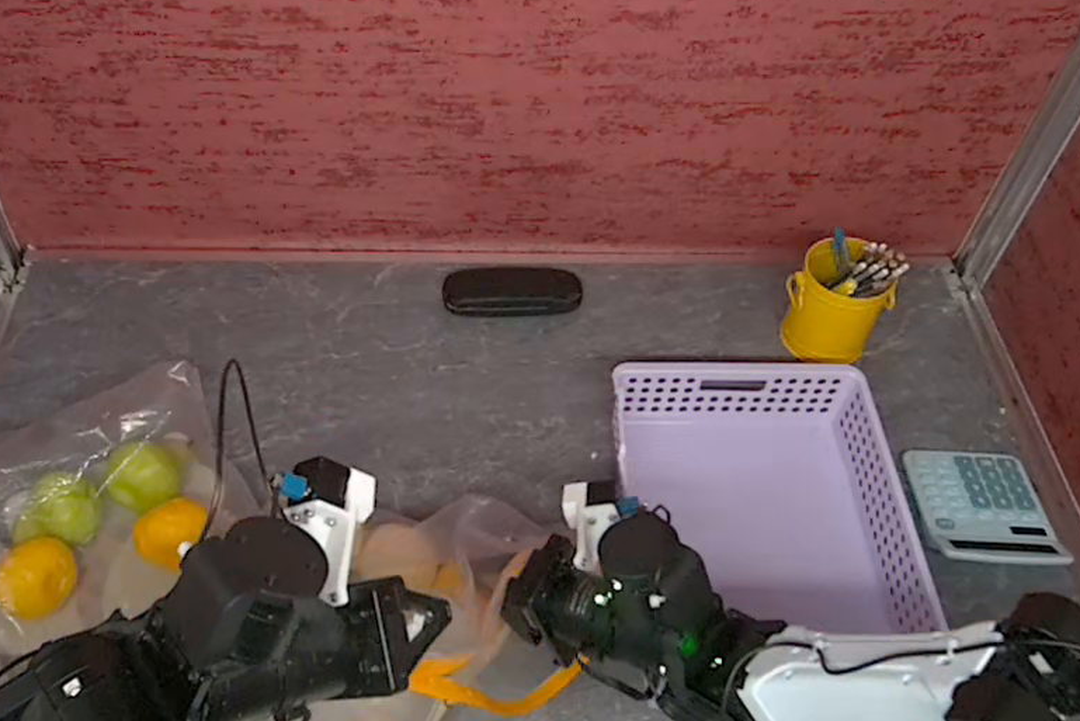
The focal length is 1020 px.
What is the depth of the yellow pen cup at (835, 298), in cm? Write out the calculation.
Edges: (786, 278), (884, 318)
True size ~ 10.7 cm
Apparent size = sqrt((884 - 786)**2 + (318 - 278)**2) = 106 px
Distance from the camera = focal length * true size / apparent size = 1020 * 10.7 / 106 = 103.0 cm
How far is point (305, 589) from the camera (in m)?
0.511
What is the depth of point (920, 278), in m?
1.224
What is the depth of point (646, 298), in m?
1.201
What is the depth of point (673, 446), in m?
1.063
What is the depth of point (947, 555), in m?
0.951
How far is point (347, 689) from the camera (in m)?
0.611
